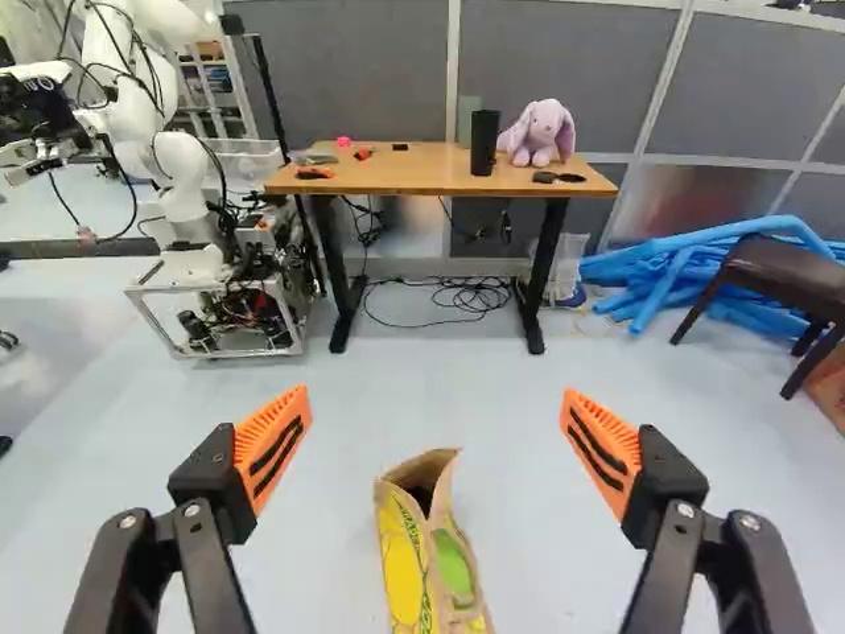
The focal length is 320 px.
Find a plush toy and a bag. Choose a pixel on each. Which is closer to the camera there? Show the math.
Plush toy: at (539, 132), depth ≈ 103.9 cm
Bag: at (429, 576), depth ≈ 57.4 cm
Compare the depths: 57.4 < 103.9
Answer: bag
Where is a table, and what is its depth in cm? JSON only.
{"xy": [409, 172], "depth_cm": 102.6}
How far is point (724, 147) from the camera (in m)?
1.358
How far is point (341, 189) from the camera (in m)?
0.903
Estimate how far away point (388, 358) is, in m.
1.354
